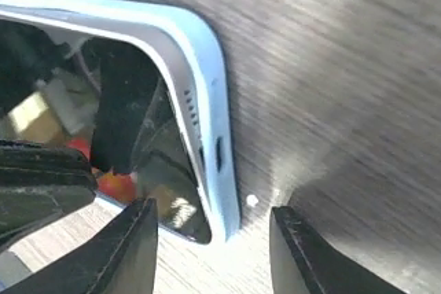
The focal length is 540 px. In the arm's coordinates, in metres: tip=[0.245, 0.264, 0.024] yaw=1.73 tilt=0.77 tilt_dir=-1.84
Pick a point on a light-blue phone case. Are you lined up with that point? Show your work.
Light-blue phone case: pixel (199, 96)
Where the gripper would land, going straight down: (222, 208)
Gap right in the picture ≈ -0.007 m
Gap up in the picture ≈ 0.033 m
Picture right, in the arm's axes = (cos(yaw), sin(yaw)) = (cos(1.73), sin(1.73)) = (-0.159, 0.987)
Picture up, in the arm's axes = (-sin(yaw), cos(yaw)) = (-0.987, -0.159)
Move = gap right × picture right + gap up × picture up = -0.007 × (-0.159, 0.987) + 0.033 × (-0.987, -0.159) = (-0.031, -0.012) m
Goal = tip + move = (0.245, 0.264) + (-0.031, -0.012) = (0.214, 0.252) m
Length of the move = √((-0.031)² + (-0.012)²) = 0.033 m
Lined up (within 0.02 m)? 0.033 ≥ 0.02, so no
